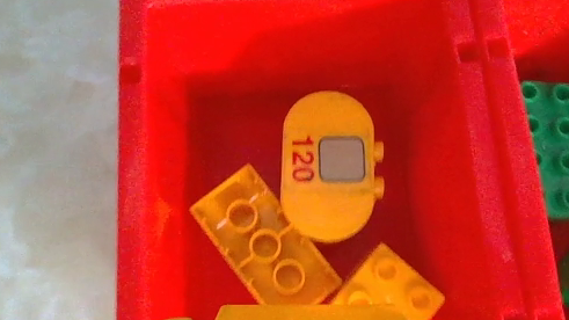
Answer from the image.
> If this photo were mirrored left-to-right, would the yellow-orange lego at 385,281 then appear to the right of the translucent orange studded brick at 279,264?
no
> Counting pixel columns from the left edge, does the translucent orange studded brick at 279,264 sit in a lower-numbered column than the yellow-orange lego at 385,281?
yes
